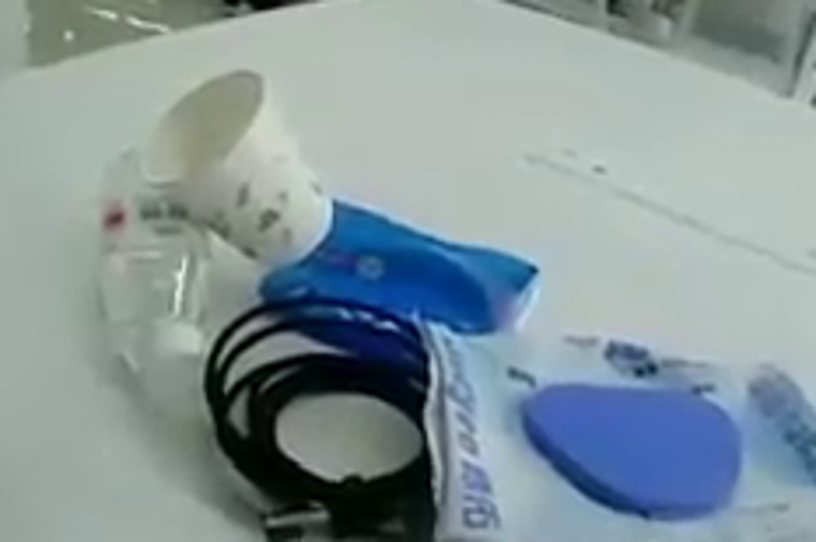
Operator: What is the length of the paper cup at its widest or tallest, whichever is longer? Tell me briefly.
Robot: Best guess, 9.6 centimeters.
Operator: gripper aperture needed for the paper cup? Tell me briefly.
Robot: About 5.8 centimeters.
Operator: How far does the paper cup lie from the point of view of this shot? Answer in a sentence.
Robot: I'd estimate 31.3 centimeters.
